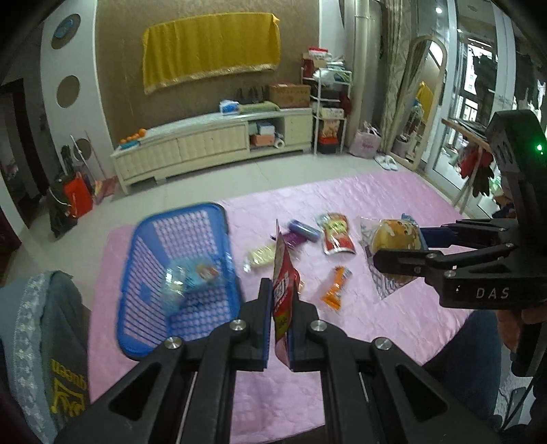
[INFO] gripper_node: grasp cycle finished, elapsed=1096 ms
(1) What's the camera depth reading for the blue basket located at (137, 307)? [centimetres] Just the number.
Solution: 25.7
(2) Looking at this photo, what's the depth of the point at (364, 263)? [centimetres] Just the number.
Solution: 43.1
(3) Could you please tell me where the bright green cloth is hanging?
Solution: It's yellow, high on the back wall
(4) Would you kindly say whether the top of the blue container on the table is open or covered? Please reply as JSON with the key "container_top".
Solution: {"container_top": "open"}
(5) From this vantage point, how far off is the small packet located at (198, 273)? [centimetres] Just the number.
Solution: 36.4
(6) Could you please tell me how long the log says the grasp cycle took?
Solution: The log says the grasp cycle took 1096 ms.
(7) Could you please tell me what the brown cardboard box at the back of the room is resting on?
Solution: On the long, low cabinet
